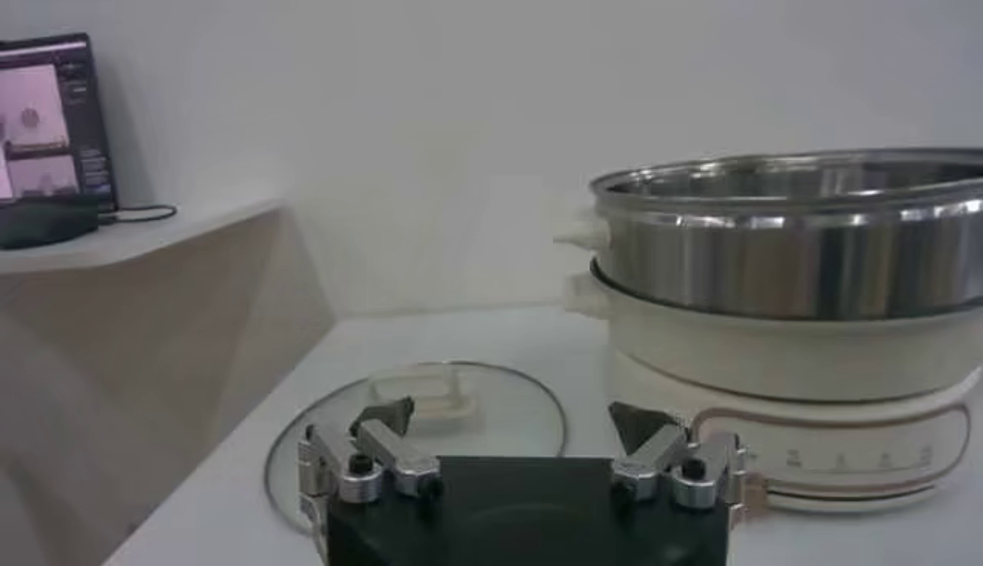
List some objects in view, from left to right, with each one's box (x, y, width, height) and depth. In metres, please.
- black computer mouse: [0, 200, 100, 49]; 0.523 m
- computer monitor: [0, 34, 117, 177]; 0.768 m
- glass pot lid: [264, 361, 303, 171]; 0.503 m
- white electric cooker: [567, 274, 413, 238]; 0.323 m
- stainless steel steamer pot: [591, 148, 392, 173]; 0.275 m

